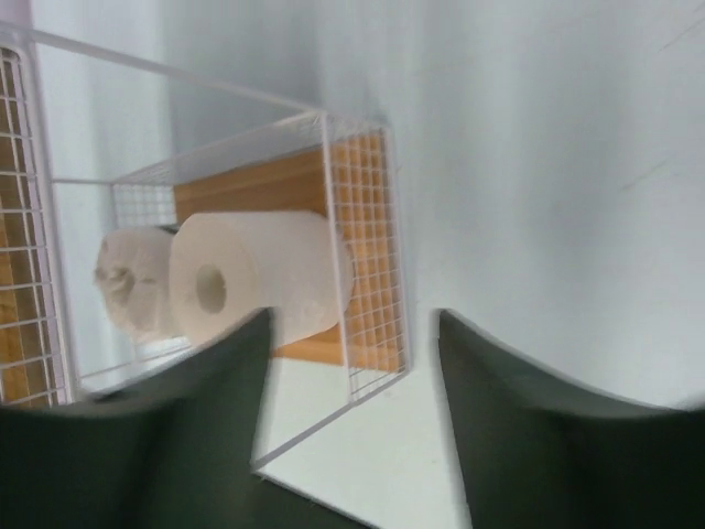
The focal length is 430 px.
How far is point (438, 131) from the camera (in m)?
0.315
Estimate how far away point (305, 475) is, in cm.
44.5
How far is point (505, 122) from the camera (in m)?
0.287
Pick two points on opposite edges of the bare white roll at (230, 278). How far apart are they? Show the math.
Physical size ≈ 13.1 cm
Edges: (170, 278), (334, 278)
Size in pixels = 334 - 170 = 164 px
